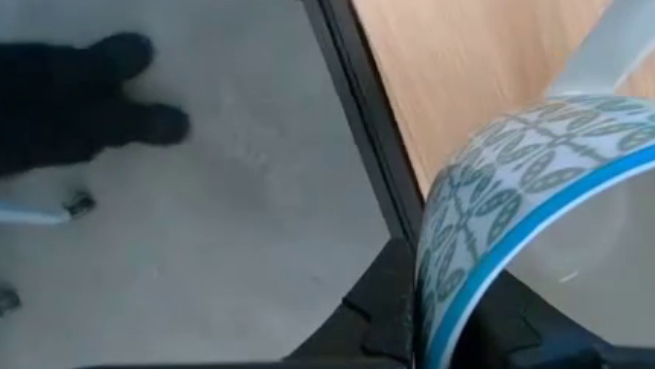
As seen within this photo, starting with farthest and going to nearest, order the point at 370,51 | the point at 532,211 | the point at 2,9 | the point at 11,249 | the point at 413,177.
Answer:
the point at 11,249 → the point at 2,9 → the point at 413,177 → the point at 370,51 → the point at 532,211

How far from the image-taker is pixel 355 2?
0.177 m

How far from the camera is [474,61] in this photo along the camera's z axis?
17.3cm

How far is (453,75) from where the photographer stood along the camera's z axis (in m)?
0.176

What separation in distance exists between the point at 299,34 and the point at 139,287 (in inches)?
29.04

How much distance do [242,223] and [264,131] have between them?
0.731 feet

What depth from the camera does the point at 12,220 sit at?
1212 millimetres

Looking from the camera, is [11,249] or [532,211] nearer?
[532,211]

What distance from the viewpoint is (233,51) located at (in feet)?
3.487

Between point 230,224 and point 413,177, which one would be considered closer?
point 413,177

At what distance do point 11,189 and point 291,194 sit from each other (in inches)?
27.48

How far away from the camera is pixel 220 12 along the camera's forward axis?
1.049 metres

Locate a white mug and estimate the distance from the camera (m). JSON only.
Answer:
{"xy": [645, 206], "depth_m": 0.117}

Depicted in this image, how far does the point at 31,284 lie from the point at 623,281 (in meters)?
1.492

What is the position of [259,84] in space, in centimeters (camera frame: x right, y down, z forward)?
(-14.1, -21.2, 106.9)

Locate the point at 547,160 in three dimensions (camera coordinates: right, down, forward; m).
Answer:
(0.036, -0.004, 0.077)

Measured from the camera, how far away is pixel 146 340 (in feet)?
4.324

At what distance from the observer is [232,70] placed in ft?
3.530
